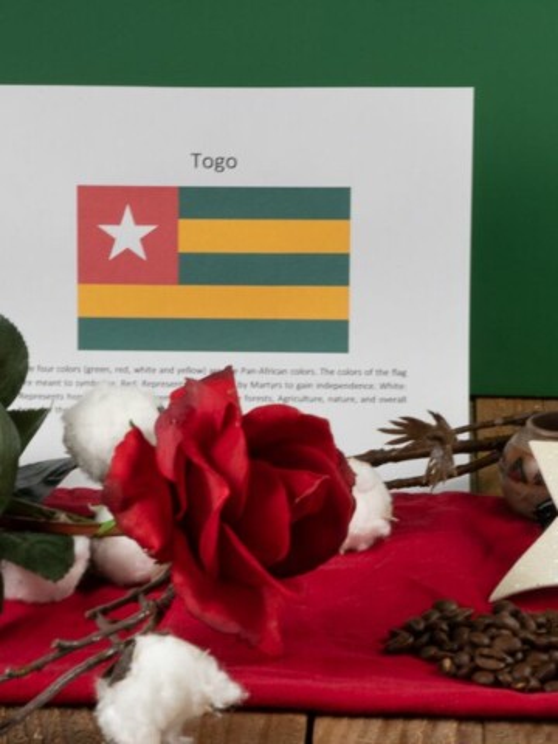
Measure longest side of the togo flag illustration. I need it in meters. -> 0.15 m
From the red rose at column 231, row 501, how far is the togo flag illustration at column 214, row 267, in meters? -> 0.45 m
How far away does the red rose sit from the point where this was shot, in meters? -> 1.25 m
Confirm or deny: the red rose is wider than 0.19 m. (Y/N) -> N
